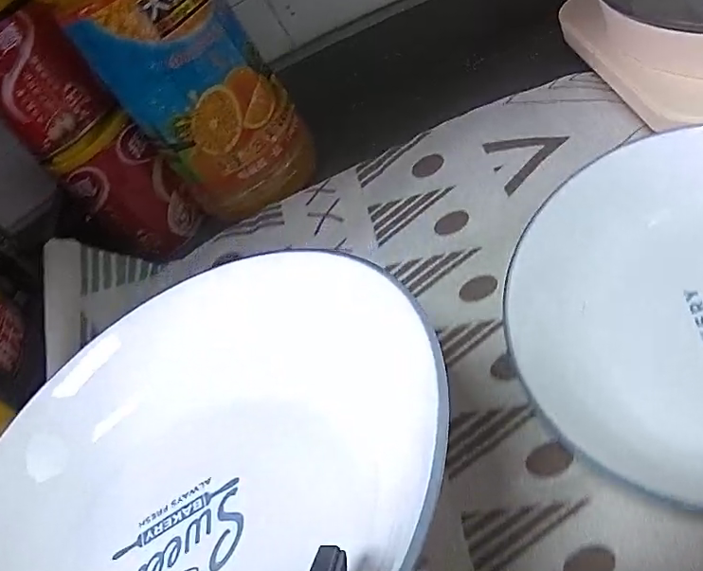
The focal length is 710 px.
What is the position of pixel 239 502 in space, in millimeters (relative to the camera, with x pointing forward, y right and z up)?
(187, -31, -59)

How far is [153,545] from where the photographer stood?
0.191m

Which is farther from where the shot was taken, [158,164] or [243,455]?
[158,164]

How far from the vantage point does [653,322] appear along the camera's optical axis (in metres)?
0.249

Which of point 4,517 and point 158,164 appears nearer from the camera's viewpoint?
point 4,517

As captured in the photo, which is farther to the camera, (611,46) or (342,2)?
(342,2)

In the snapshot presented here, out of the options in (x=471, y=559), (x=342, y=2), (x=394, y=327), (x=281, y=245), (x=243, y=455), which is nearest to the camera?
(x=394, y=327)

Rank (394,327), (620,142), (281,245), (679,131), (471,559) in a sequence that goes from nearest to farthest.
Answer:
(394,327) < (471,559) < (679,131) < (620,142) < (281,245)

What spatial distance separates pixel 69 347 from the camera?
12.86 inches

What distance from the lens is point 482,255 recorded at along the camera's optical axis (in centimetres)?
31.3

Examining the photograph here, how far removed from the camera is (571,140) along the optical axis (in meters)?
0.331

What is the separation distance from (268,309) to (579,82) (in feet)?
0.786

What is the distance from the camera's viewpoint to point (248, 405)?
204 mm

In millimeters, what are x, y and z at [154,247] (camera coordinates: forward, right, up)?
(418, -119, 25)

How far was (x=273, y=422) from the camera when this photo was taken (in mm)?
196

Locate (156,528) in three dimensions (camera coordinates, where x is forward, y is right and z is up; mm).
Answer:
(194, -58, -70)

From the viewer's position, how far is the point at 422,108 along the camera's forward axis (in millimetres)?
394

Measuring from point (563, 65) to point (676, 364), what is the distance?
0.205m

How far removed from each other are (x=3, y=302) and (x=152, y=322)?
0.151m

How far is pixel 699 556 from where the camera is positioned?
191 mm

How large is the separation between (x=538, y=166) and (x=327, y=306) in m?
0.177

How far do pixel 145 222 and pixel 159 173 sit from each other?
0.030 m

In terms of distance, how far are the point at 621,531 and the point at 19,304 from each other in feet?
1.000
